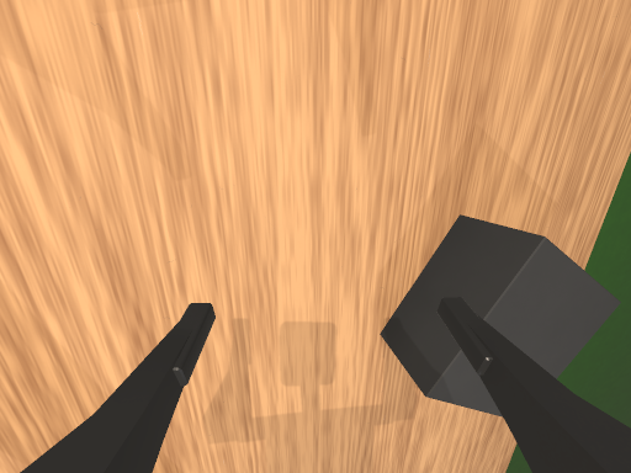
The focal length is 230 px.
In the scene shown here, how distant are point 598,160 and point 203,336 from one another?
33.8cm

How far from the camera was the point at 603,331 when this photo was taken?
1.70 metres

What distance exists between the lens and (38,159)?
116 millimetres

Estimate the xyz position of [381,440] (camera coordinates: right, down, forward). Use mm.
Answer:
(73, 224, 255)

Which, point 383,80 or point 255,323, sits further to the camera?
point 255,323

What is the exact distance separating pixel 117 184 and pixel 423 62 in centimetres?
19.5

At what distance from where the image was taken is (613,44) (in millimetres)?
176

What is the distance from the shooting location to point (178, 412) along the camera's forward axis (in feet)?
0.59

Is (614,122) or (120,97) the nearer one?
(120,97)

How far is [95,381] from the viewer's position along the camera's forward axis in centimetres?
15.7

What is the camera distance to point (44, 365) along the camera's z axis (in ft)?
0.48

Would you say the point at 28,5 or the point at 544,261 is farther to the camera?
the point at 544,261

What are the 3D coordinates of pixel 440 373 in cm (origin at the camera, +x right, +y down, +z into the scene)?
(8.0, 8.8, 14.9)

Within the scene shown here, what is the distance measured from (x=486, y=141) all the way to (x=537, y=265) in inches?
3.79

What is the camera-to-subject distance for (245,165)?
140 mm

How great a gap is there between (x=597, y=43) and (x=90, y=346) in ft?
1.36

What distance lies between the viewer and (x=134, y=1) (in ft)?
0.35
